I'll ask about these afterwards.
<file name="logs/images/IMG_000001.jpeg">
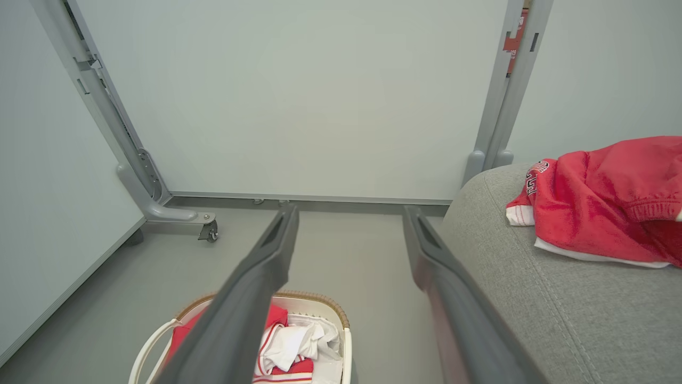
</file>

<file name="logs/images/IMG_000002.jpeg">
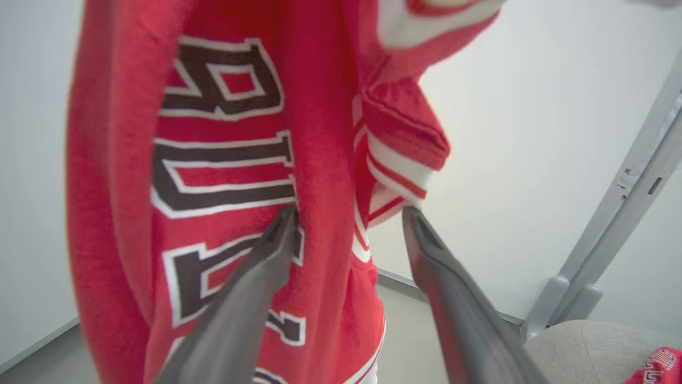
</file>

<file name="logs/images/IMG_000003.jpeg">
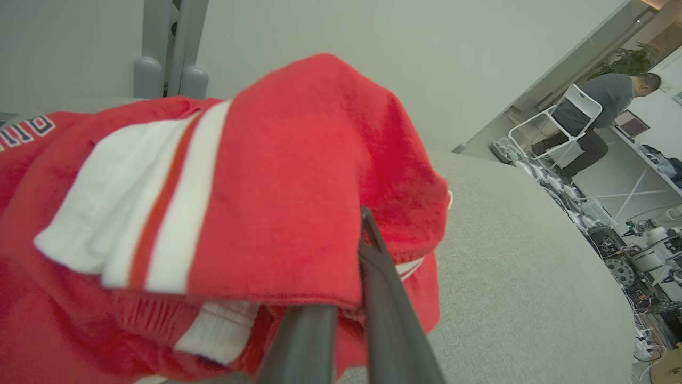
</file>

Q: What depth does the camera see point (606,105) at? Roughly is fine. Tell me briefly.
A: Roughly 209 cm.
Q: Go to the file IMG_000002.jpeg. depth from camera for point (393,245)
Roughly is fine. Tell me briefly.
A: 71 cm from the camera.
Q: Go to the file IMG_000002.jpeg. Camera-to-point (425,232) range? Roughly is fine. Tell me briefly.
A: 9 cm from the camera.
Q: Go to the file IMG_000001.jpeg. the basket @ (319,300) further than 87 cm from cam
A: no
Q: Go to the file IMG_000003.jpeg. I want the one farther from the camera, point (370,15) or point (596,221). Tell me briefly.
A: Looks like point (596,221).
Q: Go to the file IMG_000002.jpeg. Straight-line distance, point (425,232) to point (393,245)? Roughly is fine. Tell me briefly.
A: About 64 cm apart.
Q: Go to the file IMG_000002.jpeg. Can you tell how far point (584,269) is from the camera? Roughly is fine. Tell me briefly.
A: Around 55 cm.
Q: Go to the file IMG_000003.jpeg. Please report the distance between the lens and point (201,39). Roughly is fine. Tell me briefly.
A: It's roughly 43 cm from the lens.
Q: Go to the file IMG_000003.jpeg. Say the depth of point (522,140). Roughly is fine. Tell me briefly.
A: Roughly 278 cm from the viewpoint.
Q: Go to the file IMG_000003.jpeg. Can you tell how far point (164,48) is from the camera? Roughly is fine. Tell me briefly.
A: It's 42 cm away.
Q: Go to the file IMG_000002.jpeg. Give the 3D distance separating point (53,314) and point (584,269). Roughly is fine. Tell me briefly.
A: They're about 110 cm apart.
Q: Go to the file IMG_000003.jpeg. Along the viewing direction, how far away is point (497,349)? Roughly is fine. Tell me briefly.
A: Close to 24 cm.
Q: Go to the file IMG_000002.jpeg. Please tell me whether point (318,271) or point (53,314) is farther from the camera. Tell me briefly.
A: Point (53,314), it's more distant.
